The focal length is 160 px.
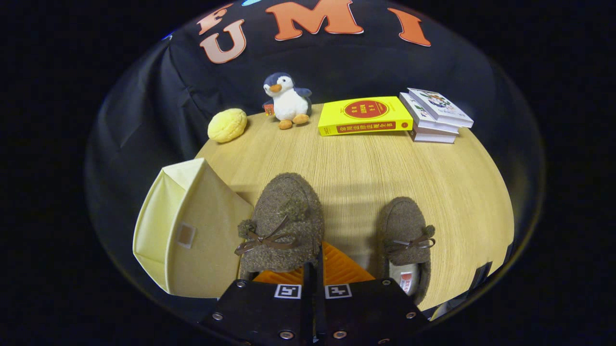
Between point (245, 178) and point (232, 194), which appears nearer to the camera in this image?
point (232, 194)

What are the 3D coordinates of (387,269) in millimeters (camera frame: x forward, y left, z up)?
(148, -91, -127)

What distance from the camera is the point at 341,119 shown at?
0.417 m

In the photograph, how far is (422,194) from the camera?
274 mm

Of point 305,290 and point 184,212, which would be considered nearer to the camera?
point 305,290

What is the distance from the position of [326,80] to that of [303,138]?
0.359 m

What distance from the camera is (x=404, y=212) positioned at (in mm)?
204

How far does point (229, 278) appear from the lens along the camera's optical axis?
0.209 meters

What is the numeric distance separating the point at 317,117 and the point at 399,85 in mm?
397

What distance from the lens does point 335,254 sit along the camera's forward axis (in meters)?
0.113

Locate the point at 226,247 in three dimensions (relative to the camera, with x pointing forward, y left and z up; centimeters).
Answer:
(22.9, 15.6, -14.1)

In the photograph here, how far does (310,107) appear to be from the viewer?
0.515m

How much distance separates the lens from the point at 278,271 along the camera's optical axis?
8.9 cm

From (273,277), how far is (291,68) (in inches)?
30.28

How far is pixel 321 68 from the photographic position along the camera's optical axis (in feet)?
1.636

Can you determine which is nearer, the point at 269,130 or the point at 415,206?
the point at 415,206

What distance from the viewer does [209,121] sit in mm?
864

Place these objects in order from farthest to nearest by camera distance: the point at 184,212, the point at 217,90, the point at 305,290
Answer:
the point at 217,90 > the point at 184,212 > the point at 305,290

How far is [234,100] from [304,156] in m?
0.726

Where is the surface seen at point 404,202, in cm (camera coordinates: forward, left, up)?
(21.9, -14.5, -4.2)

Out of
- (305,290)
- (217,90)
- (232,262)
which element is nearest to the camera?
(305,290)

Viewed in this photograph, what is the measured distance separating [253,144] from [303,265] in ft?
1.627

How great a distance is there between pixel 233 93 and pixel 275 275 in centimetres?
98.5
